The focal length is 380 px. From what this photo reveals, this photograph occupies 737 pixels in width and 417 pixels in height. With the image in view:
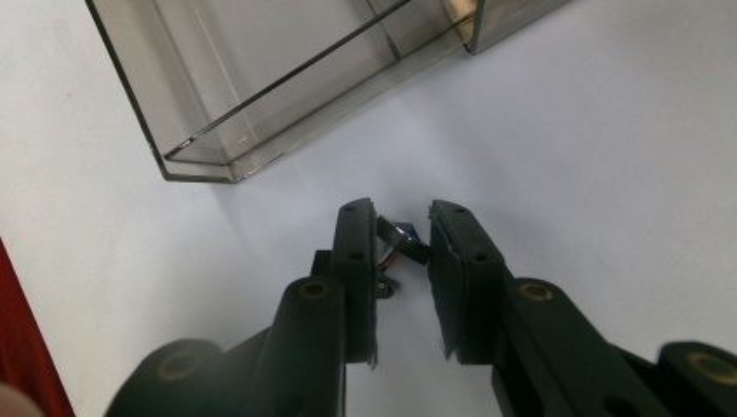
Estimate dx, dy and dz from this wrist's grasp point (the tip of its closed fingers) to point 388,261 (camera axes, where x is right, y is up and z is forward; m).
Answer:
(-0.003, -0.006, -0.010)

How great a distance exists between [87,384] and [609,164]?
7.53 inches

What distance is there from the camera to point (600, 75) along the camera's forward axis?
0.099m

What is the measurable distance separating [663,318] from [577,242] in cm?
2.8

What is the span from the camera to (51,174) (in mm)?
143

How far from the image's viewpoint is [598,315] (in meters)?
0.101

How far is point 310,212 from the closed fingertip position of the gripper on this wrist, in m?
0.029

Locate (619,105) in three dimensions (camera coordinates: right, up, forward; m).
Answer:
(0.066, 0.027, 0.098)

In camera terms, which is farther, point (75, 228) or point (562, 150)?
point (75, 228)

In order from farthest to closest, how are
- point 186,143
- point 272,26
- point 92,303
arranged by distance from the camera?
point 92,303 > point 272,26 > point 186,143

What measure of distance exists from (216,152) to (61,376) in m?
0.110

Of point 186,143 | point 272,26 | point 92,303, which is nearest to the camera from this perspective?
point 186,143

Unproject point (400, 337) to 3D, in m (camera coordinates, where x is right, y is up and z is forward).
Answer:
(0.010, -0.039, 0.113)

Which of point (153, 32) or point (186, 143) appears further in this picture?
point (153, 32)

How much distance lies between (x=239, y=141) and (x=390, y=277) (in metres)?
0.066

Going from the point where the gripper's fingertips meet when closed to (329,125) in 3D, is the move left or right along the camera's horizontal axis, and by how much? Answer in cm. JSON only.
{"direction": "left", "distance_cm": 2.1}

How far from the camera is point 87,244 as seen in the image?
139 mm

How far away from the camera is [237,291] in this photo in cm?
12.5

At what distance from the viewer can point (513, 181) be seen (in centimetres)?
10.5

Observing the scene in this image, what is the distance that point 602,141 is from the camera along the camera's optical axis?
100 mm

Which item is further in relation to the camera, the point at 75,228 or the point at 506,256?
the point at 75,228

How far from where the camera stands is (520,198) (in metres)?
0.105

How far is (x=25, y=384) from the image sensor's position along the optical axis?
5.79 inches

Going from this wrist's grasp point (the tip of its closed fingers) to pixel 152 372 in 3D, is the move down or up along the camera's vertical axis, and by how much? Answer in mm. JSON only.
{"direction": "down", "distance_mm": 16}

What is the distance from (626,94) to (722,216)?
0.126 feet

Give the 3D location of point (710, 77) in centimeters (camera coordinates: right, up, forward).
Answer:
(8.6, 3.3, 9.4)
